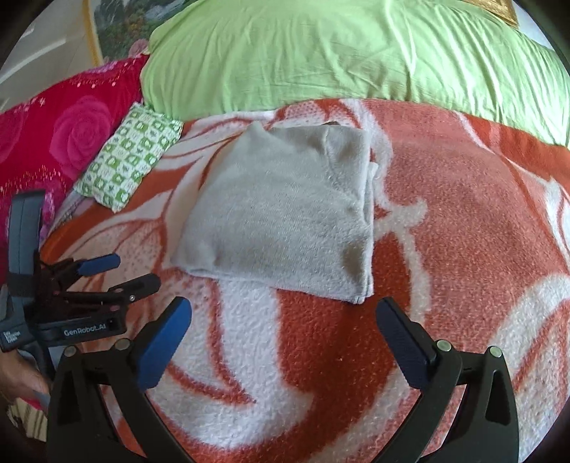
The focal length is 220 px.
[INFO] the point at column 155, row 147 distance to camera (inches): 21
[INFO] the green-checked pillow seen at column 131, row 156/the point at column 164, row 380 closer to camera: point at column 164, row 380
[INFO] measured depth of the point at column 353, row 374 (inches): 5
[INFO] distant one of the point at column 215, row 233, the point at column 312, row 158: point at column 312, row 158
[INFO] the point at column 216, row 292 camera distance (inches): 9
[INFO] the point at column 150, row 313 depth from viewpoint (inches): 9
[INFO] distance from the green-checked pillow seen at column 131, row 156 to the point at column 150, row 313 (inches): 20
